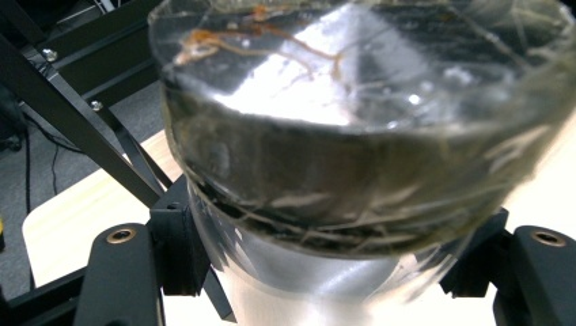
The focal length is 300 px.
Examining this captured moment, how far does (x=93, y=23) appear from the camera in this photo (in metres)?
0.212

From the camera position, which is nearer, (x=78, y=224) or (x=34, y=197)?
(x=78, y=224)

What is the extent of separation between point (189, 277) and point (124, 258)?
22mm

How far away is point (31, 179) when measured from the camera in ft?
3.893

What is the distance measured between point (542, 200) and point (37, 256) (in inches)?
24.62

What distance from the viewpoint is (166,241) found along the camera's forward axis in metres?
0.075

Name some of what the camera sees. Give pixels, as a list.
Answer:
- jar (353, 156)

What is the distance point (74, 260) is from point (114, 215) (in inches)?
2.70

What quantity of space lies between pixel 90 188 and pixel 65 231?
0.215 ft

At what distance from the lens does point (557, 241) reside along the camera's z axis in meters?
0.065

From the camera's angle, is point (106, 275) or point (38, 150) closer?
point (106, 275)

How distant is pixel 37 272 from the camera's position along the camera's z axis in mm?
359

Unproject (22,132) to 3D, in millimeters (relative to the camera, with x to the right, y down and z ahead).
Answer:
(-1210, -141, 1332)

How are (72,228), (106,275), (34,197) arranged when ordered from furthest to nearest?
(34,197) → (72,228) → (106,275)

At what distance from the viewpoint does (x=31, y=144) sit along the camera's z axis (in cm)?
131.3

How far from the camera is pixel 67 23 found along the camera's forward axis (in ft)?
5.876

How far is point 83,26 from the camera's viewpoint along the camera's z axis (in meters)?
0.209

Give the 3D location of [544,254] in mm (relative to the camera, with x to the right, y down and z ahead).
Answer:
(53, 19, 60)
